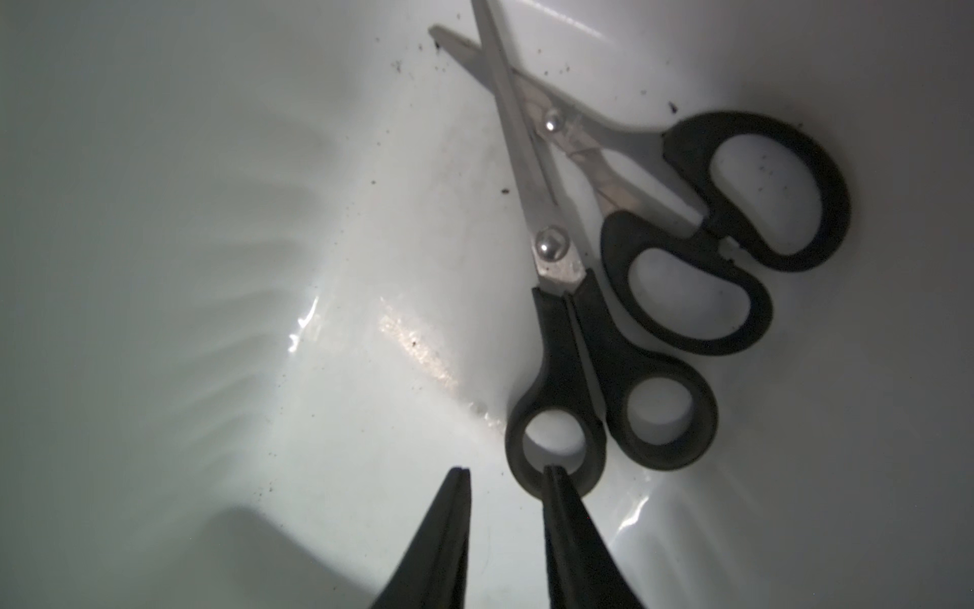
- For alignment with the small black-handled steel scissors located at x=566, y=337, what lateral step should the arm take? Round it. Answer in a sentence.
- Compared with the fingertips, the small black-handled steel scissors located at x=566, y=337 sits off to the side by 0.02 m right.
- Range to the small black-handled steel scissors located at x=566, y=337? Round it. Answer in a sentence.
- The distance between the lens and the small black-handled steel scissors located at x=566, y=337 is 0.10 m.
